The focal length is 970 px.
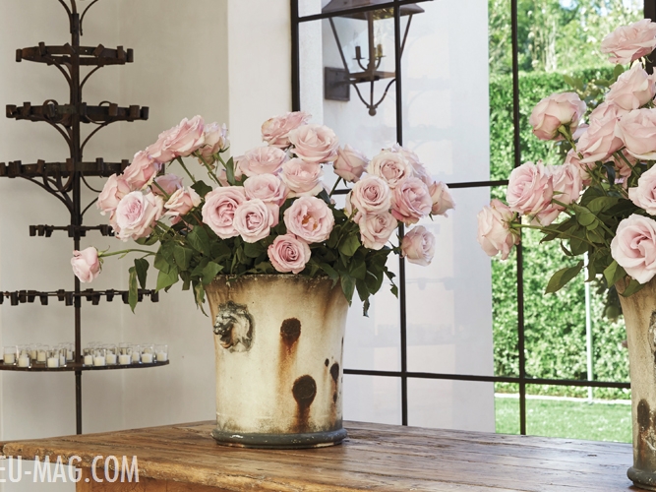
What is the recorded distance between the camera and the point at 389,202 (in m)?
1.51

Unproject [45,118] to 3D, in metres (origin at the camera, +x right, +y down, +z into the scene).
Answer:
(-0.82, -0.37, 2.82)

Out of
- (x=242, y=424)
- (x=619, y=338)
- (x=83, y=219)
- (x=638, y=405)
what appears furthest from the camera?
(x=619, y=338)

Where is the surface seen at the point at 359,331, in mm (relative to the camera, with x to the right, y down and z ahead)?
(95, 257, 2927)

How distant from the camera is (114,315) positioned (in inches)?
129

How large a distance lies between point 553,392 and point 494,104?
8.64m

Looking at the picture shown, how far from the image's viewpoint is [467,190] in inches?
108

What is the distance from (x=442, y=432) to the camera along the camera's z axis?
5.65ft

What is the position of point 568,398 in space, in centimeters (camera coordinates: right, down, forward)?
(266, 168, 1064)

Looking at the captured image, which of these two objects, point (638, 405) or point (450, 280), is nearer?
point (638, 405)

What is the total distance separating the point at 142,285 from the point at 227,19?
1465 mm

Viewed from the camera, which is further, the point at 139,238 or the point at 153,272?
the point at 153,272

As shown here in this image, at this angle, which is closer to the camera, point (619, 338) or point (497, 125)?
point (497, 125)

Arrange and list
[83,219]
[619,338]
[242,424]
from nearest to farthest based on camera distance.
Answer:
[242,424]
[83,219]
[619,338]

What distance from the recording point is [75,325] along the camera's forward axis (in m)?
2.92

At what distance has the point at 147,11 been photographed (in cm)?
320

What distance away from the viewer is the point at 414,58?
2840 mm

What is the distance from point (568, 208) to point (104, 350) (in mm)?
1932

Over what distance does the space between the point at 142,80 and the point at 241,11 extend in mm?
465

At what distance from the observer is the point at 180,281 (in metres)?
2.97

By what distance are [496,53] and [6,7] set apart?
155cm

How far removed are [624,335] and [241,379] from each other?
26.2 ft

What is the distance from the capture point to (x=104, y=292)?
2.82 m
